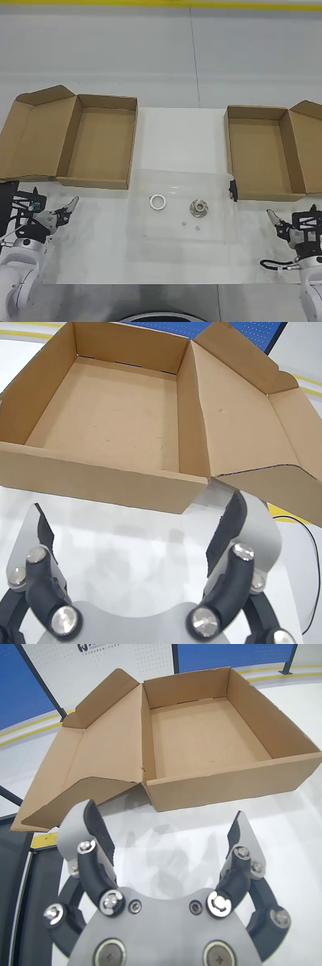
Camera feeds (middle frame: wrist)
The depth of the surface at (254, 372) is 381 millimeters.
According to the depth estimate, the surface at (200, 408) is 226 millimeters from the camera.
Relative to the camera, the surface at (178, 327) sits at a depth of 1619 millimeters.
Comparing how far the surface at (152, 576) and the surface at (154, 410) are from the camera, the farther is the surface at (154, 410).
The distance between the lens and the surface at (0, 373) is 294 millimeters.
